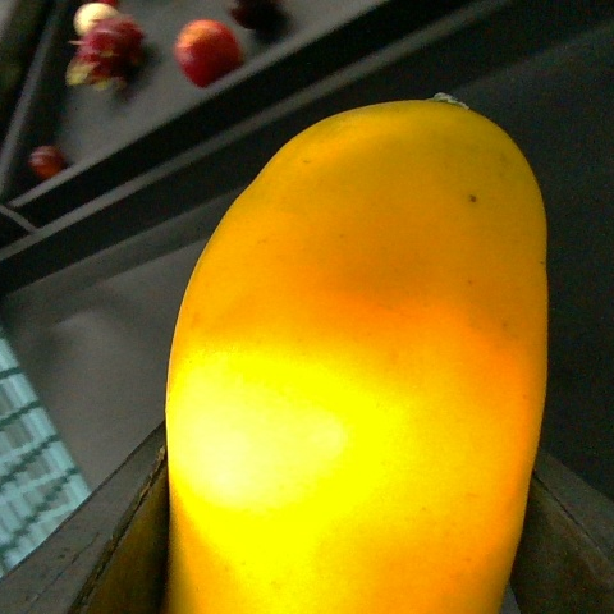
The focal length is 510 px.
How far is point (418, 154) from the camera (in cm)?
7.6
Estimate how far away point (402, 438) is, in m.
0.07
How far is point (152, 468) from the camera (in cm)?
7.5
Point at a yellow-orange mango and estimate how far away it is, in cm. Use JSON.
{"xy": [360, 371], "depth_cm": 6.6}
